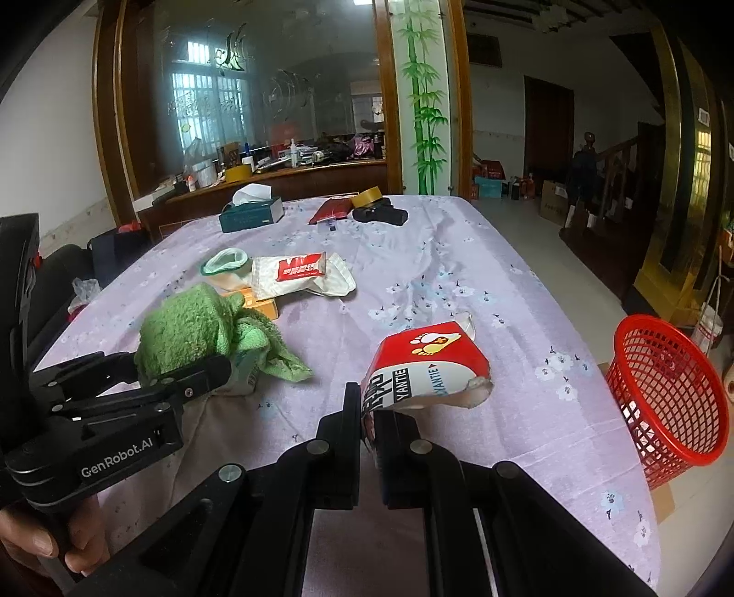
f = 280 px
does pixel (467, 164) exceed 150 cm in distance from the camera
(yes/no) No.
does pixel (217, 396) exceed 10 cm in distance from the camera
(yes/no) Yes.
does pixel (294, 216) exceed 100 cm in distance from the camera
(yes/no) No.
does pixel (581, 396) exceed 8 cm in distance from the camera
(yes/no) Yes.
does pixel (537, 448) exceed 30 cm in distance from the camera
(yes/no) No.
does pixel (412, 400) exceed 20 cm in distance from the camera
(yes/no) No.
